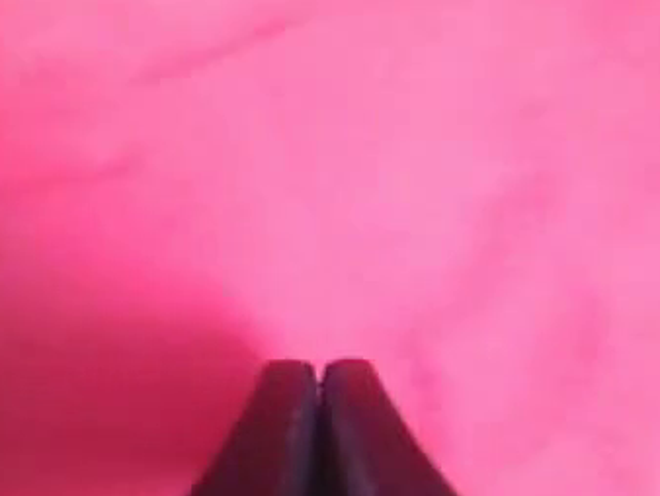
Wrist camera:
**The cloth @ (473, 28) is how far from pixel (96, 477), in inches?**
3.3

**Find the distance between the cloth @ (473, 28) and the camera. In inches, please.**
5.7

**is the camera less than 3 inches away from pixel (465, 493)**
No

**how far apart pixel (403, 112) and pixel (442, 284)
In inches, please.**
1.0

